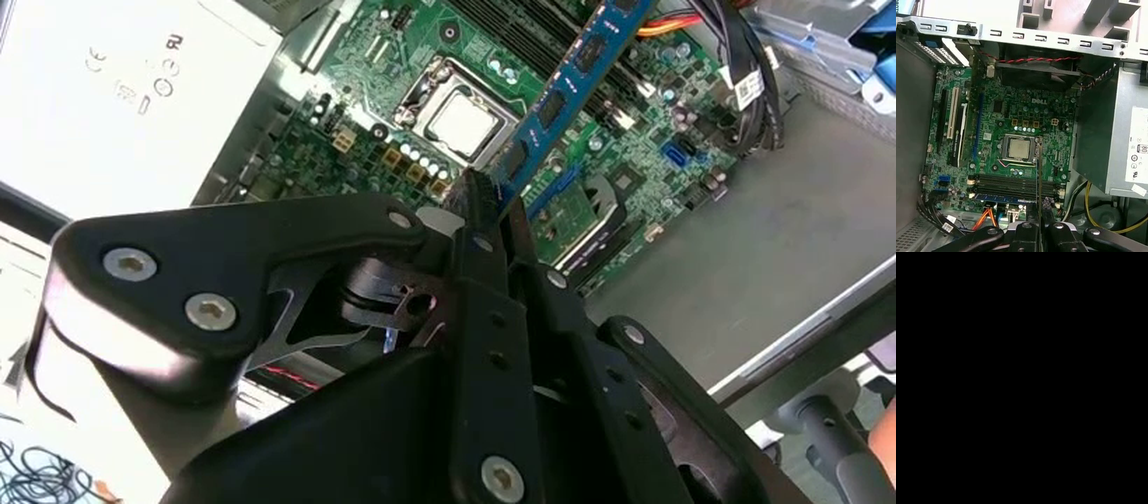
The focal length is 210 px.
[request] please estimate depth for the spot at pixel <1007, 134>
(Unit: centimetres) No need to be exact. Digits only.
[reply] 35
[request] What's the distance from my viewpoint to the spot at pixel <935, 113>? (Unit: centimetres) No need to be exact. Digits only.
[reply] 36
[request] Which has the larger depth value, the spot at pixel <1079, 125> or the spot at pixel <935, 240>?
[reply] spot at pixel <1079, 125>
[request] I need the actual distance from the spot at pixel <1060, 216> to the spot at pixel <935, 113>, not the on-screen one. (Unit: centimetres) No need to be exact. Digits only.
[reply] 28
[request] Estimate the camera's range to the spot at pixel <1060, 171>. (Unit: centimetres) No need to be exact. Digits only.
[reply] 35
[request] What is the depth value of the spot at pixel <977, 185>? (Unit: centimetres) No need to be exact. Digits only.
[reply] 35
[request] For this image, determine the depth of the spot at pixel <1060, 216>. (Unit: centimetres) No need to be exact. Digits only.
[reply] 35
